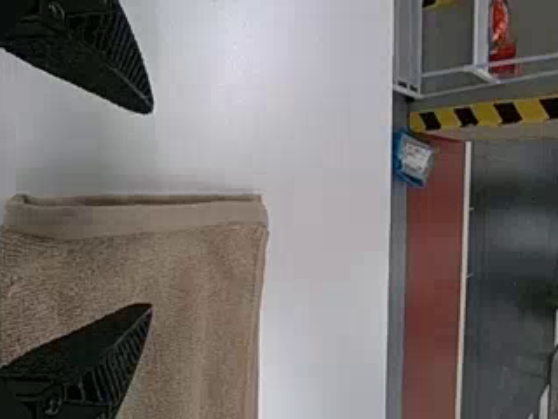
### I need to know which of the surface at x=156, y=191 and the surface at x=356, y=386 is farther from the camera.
surface at x=356, y=386

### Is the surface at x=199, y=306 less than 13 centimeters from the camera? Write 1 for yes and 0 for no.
0

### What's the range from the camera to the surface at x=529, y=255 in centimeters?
405.6

